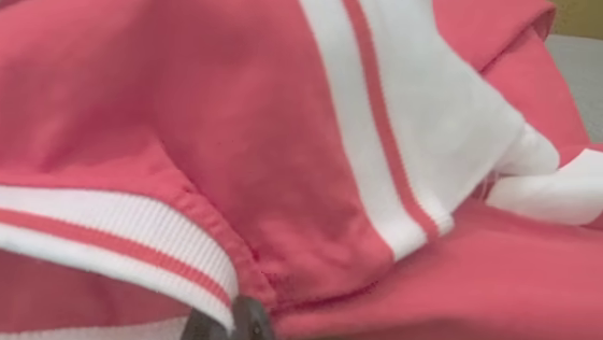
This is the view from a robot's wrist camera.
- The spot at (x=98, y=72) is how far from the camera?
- 100 millimeters.
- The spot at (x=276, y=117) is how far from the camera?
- 106 millimeters.
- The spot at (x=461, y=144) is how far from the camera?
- 125 millimeters.
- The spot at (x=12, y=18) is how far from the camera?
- 102 millimeters.
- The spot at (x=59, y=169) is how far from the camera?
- 101 millimeters.
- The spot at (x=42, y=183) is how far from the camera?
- 97 millimeters.
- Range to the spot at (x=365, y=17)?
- 111 millimeters.
